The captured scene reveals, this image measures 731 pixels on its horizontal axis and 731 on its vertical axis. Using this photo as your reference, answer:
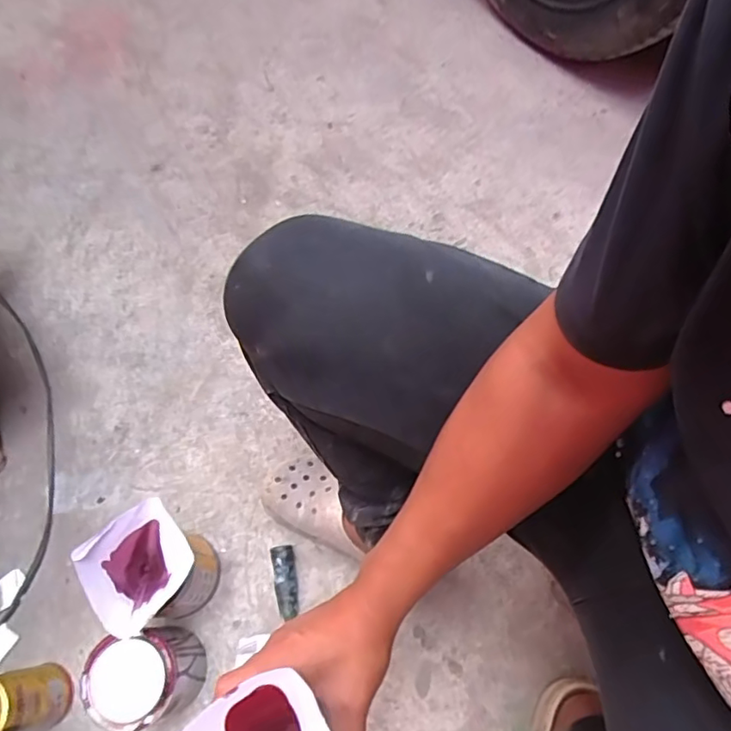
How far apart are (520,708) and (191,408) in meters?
0.575

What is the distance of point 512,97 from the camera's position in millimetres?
1054

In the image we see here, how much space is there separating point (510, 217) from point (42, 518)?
832 millimetres

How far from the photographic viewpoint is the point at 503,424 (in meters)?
0.347

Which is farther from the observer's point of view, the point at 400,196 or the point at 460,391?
the point at 400,196

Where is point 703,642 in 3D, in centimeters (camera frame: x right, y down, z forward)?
(17.4, 14.3, 28.4)

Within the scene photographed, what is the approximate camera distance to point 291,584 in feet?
2.236

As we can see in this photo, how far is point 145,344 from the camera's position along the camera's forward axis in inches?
33.44

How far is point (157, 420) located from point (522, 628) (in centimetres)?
56.3

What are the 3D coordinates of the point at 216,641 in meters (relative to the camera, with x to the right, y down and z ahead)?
(-0.185, 0.344, 0.674)

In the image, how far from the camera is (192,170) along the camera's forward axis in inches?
38.43

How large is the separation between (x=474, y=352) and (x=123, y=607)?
45.1cm

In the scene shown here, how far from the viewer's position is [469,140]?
996mm

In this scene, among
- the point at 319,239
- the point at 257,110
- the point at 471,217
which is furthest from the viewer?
the point at 257,110

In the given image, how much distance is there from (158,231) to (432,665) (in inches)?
30.24

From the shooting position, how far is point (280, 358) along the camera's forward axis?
39.5 cm

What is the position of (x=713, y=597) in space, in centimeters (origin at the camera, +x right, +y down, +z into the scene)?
(17.6, 11.7, 28.0)

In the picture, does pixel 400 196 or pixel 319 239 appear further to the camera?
pixel 400 196

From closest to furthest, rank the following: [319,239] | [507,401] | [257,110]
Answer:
[507,401], [319,239], [257,110]

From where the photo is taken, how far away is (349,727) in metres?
0.361

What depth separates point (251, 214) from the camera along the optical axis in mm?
938

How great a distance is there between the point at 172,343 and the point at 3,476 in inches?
11.68
